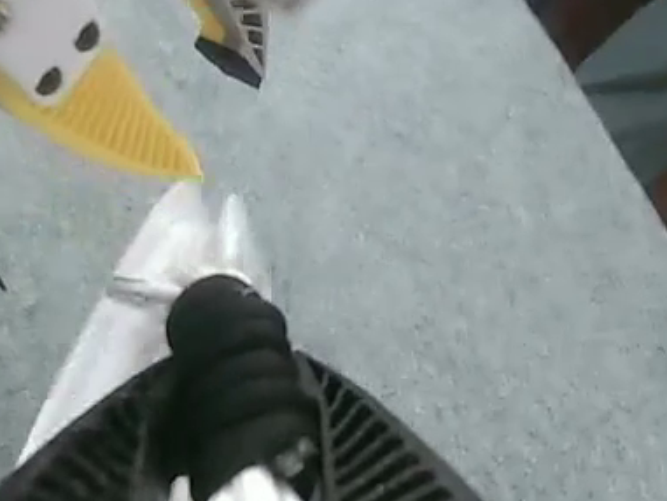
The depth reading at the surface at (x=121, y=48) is 16.6 inches.
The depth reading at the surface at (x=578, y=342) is 18.6 inches.
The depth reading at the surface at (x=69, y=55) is 5.9 inches.
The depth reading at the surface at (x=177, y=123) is 16.4 inches.
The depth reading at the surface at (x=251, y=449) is 4.4 inches.
